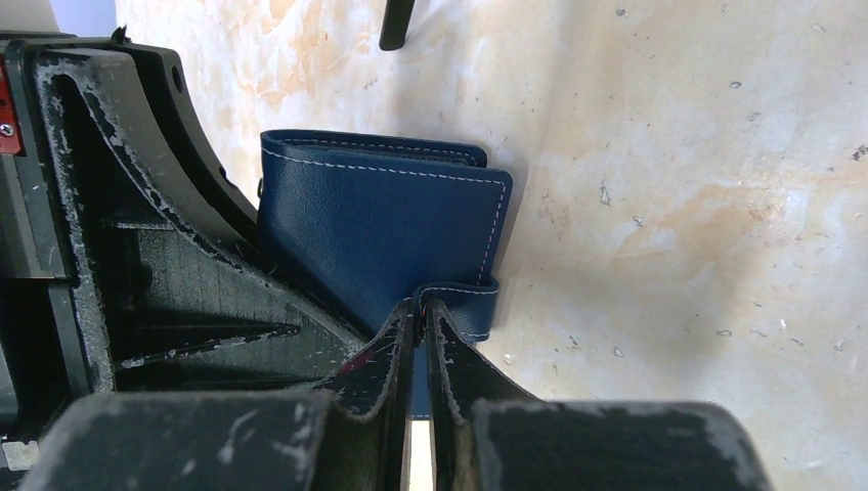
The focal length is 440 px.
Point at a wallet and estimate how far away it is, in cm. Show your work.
Pixel: (384, 205)
Edge pixels: (257, 226), (496, 246)
Apparent size = sqrt((496 - 257)**2 + (246 - 226)**2) = 240 px
Physical size ~ 7.4 cm
Distance = focal length * physical size / apparent size = 440 * 7.4 / 240 = 13.6 cm
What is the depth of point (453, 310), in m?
0.146
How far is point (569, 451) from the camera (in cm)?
3.1
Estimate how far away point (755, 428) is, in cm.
10.9
